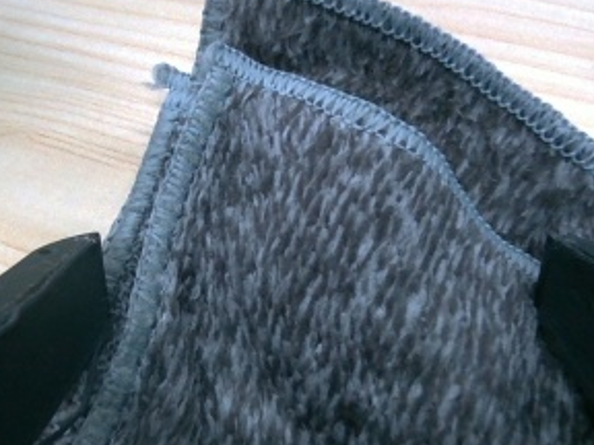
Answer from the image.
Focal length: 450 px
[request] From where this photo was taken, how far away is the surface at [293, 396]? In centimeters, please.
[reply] Maybe 7.4 centimeters.
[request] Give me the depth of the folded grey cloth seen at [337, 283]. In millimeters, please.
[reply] The folded grey cloth seen at [337, 283] sits about 78 millimeters away.
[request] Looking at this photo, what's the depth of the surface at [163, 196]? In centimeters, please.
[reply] Roughly 8.3 centimeters.
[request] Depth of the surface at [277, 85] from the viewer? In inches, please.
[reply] Somewhere near 3.3 inches.
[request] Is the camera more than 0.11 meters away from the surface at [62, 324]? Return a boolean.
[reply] false
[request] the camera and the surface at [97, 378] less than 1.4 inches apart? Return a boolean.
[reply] false
